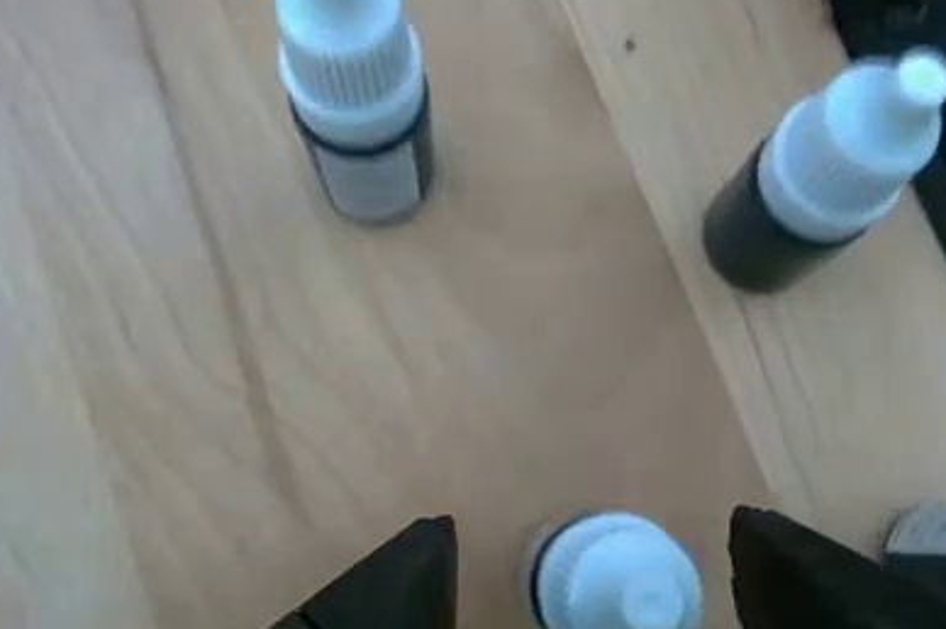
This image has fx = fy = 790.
what move, relative to the hand itself, reaches the small white bottle at [349, 57]
(Unit: inches)
Answer:
1.1 to the left; 2.4 up; 0.1 back
